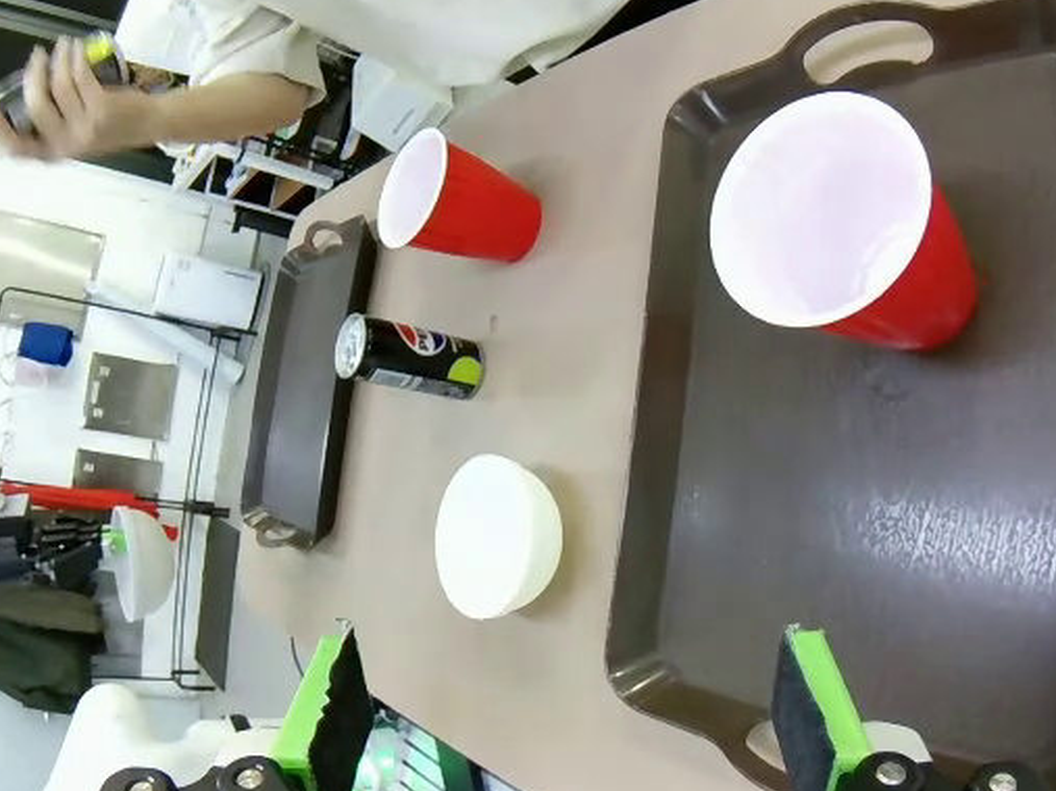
**Does the dark can at (390, 354) surpass 9.2 centimetres in width? Yes or no?**
No

**How long is the red cup at (446, 200) from one end to the other, in cm? Leave out the unit.**
13.1

**Is the red cup at (446, 200) small enough across to fit a 20 centimetres opening? Yes or no?**
Yes

**How long is the dark can at (390, 354) in reality, in cm? Leave out the unit.**
12.2

**Where along the depth axis is the tray at (936, 506), counting from the camera, in cm? Leave out the unit.**
32.3

**Between the tray at (936, 506) and the red cup at (446, 200), what's the distance, in cm? Leave out the unit.**
38.9

